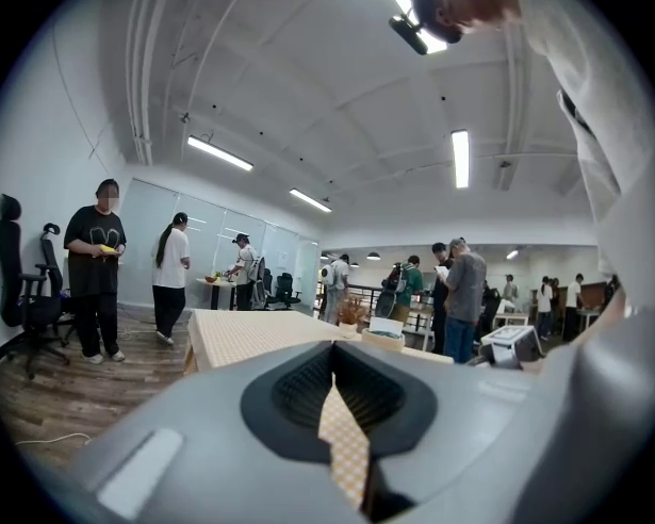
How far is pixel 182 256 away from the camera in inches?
59.72

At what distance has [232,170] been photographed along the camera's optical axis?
322.8 centimetres

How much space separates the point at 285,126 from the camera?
242.1cm

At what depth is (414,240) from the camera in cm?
350.2

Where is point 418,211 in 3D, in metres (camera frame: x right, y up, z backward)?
(2.214, 1.240, -3.530)

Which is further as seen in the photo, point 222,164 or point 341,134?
point 222,164

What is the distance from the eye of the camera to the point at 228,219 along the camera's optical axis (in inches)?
128.74

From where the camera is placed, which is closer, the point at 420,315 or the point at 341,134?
the point at 341,134

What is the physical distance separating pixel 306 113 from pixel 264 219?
2.637 metres

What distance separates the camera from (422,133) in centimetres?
213.9

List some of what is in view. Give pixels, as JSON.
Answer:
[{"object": "white ceiling", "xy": [336, 105]}]

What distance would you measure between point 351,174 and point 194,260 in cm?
406.9

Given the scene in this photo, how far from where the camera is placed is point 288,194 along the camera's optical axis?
4.444 m

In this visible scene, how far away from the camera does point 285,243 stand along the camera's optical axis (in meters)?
4.452

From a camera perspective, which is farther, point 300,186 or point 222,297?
point 300,186

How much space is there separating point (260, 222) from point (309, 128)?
2449 mm

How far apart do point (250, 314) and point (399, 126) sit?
3411mm

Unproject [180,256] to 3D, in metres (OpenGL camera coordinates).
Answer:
(-1.735, 0.067, -1.510)
